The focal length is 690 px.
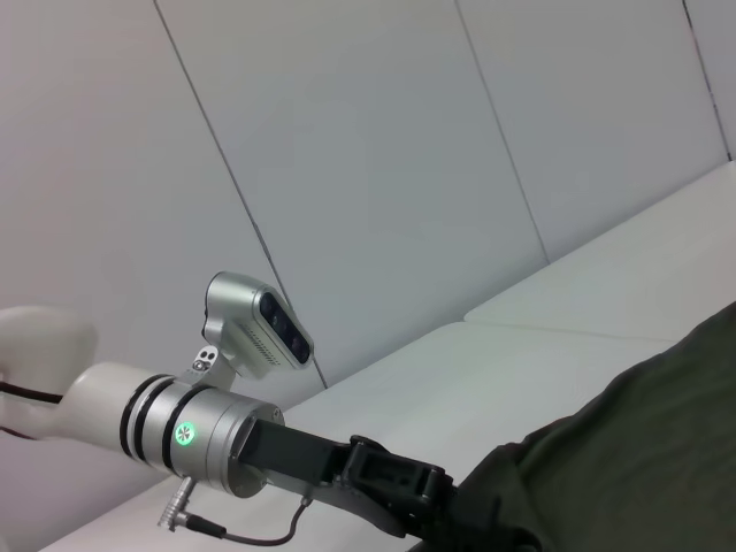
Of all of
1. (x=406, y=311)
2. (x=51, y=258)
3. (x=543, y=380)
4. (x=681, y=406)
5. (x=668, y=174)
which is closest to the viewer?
(x=681, y=406)

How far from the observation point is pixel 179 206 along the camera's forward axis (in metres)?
0.84

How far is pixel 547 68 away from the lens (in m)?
1.04

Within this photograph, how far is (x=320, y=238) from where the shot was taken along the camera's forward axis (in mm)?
911

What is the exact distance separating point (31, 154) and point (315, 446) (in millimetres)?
557

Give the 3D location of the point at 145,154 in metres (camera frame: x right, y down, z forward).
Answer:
(-0.268, -0.146, 0.819)

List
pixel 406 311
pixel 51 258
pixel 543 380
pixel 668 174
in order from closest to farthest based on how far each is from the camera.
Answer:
pixel 543 380
pixel 51 258
pixel 406 311
pixel 668 174

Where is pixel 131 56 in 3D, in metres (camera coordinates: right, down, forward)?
(-0.279, -0.257, 0.809)

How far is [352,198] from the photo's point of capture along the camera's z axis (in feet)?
3.04

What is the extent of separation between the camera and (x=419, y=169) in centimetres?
96.7

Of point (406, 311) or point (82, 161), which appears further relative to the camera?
point (406, 311)

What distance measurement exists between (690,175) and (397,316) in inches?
22.57

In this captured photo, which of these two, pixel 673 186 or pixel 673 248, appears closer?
pixel 673 248

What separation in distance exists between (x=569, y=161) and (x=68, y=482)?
0.81 m

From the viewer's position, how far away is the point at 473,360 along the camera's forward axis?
2.534 feet

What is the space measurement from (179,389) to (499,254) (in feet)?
2.21

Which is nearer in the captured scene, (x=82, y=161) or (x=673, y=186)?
(x=82, y=161)

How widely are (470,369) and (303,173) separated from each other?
341mm

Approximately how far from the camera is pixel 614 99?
1095 millimetres

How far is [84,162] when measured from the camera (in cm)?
79.3

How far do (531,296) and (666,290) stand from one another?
20.3cm

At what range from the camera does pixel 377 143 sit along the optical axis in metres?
0.94

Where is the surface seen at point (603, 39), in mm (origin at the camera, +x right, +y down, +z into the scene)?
(349, -367, 1075)
